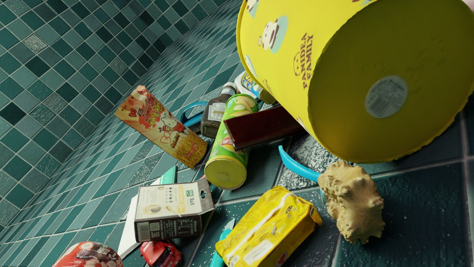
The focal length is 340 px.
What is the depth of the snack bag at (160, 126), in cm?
76.4
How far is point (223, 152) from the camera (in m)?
0.609
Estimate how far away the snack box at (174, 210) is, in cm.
58.3
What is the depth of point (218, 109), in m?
0.782
